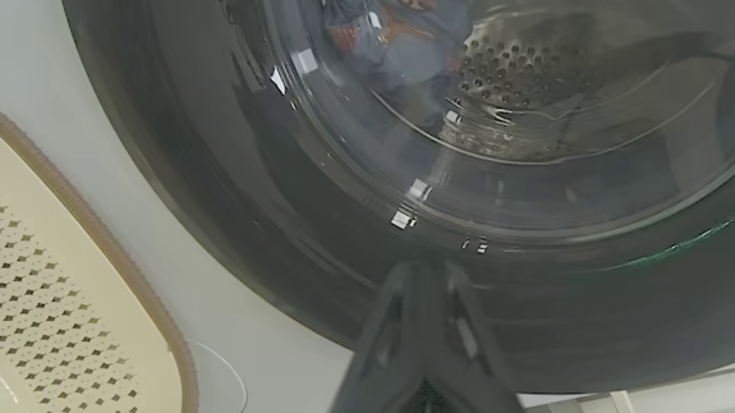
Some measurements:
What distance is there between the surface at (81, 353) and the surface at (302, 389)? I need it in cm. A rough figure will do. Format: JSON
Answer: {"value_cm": 17}
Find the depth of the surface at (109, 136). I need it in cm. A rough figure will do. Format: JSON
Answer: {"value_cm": 43}
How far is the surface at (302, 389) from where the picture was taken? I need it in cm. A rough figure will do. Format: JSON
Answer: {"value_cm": 53}
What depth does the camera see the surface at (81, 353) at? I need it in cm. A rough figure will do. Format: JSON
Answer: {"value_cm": 50}
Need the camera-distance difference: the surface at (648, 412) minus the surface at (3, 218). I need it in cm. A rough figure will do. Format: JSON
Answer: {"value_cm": 124}
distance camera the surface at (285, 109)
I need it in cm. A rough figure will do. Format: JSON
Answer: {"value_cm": 37}
